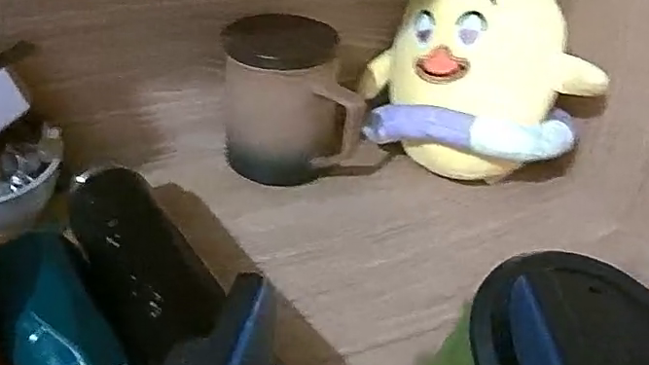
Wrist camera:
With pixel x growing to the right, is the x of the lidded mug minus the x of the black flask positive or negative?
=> positive
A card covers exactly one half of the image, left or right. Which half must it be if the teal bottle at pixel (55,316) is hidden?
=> left
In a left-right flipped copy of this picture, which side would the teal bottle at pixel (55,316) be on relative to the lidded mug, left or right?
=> right
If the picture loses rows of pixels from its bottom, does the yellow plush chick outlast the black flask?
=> yes
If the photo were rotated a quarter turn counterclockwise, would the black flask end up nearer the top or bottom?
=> bottom
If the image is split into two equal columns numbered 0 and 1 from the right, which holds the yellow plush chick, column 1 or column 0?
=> column 0
